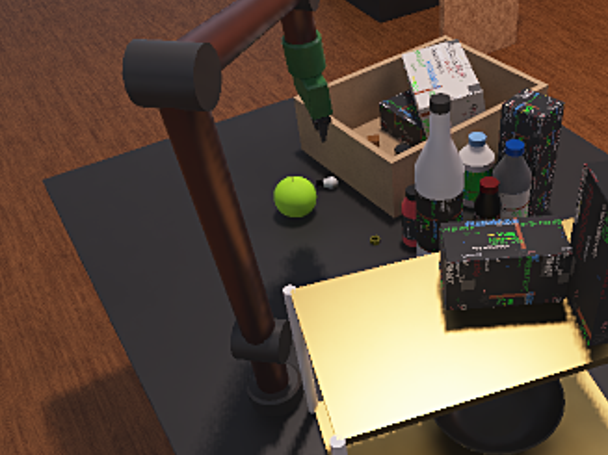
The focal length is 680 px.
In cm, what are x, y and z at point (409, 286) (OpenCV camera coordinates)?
(12.1, 6.8, 77.5)

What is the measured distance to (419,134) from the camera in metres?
1.356

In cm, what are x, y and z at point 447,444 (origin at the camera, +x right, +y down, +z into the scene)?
(18.4, 28.2, 85.6)

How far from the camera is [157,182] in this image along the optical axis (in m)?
1.412

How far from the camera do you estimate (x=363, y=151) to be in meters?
1.230

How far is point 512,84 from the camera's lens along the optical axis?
54.33 inches

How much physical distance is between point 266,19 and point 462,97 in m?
0.592

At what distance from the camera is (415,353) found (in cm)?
69.9

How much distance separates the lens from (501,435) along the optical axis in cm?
84.9

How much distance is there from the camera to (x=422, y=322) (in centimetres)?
73.1

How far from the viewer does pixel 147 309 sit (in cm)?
114.2

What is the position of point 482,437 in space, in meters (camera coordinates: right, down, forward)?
(0.230, 0.273, 0.851)

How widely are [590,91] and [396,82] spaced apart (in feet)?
5.085

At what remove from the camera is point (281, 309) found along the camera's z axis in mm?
1103
